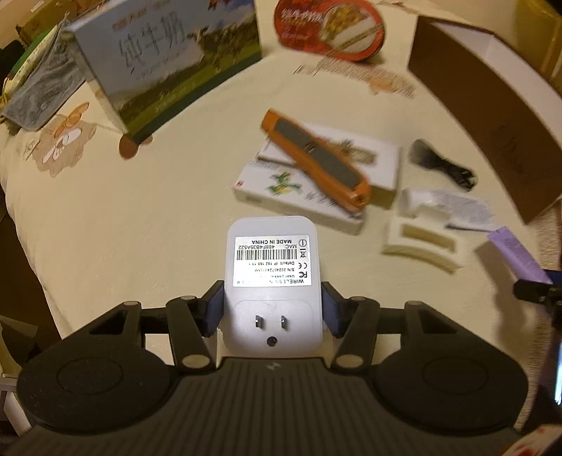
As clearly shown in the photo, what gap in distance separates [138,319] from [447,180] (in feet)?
1.095

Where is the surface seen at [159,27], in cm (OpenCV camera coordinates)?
(-14.4, -24.8, 24.0)

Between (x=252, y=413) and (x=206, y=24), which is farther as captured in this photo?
(x=206, y=24)

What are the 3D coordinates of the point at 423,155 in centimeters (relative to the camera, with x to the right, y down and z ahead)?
(17.6, -8.0, 26.5)

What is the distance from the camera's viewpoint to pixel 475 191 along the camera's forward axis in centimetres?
25.8

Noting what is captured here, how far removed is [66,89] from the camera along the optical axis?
50.1cm

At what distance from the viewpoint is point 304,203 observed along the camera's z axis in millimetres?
239

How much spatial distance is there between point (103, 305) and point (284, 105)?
0.346m

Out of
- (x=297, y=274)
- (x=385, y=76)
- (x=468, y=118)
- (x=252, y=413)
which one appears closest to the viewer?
(x=252, y=413)

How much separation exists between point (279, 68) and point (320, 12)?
14.0 centimetres

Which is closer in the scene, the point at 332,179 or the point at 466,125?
the point at 332,179

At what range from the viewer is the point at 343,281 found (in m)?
0.230

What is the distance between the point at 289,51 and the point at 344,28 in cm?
11.7

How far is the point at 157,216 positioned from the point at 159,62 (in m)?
0.208

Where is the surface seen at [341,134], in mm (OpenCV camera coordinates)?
(72, -93, 259)

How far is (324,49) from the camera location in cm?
39.9

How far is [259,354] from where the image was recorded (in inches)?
5.00

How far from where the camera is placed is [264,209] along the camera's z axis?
271mm

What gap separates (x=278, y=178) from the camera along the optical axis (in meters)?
0.253

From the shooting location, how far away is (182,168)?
307 millimetres

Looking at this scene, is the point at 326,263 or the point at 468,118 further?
the point at 468,118

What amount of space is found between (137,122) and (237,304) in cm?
30.9

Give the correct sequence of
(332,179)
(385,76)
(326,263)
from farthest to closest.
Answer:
(385,76)
(326,263)
(332,179)
